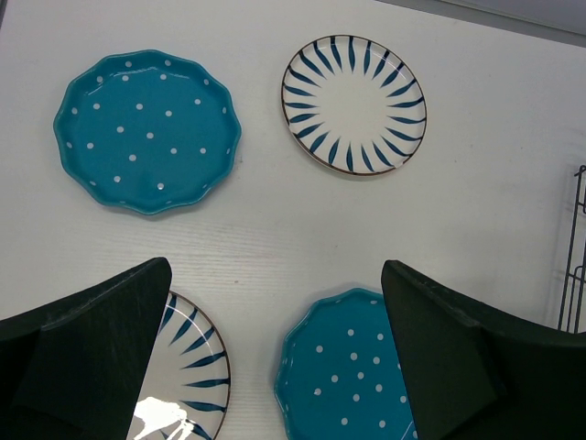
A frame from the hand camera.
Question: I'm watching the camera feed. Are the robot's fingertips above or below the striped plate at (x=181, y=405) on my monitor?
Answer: Above.

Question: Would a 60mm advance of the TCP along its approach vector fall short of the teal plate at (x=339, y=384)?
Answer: No.

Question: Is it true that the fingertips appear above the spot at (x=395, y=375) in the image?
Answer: Yes.

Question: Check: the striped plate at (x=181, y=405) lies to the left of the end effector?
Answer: Yes.

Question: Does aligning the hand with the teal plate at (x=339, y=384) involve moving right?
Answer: Yes.

